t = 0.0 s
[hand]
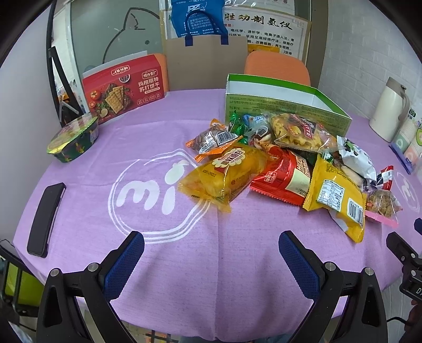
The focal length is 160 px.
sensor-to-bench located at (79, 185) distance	21.1cm
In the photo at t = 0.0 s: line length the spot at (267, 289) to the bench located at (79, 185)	30.9cm
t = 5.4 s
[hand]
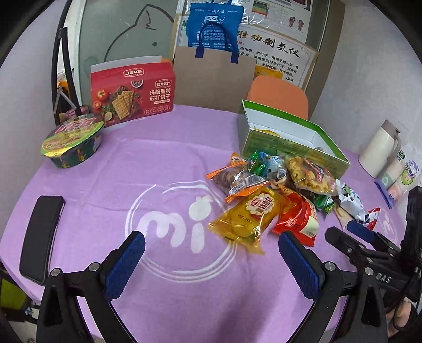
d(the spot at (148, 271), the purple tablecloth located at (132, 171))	16.4cm
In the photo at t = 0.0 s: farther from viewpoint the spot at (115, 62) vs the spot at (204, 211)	The spot at (115, 62)
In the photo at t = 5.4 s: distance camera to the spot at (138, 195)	21.6cm
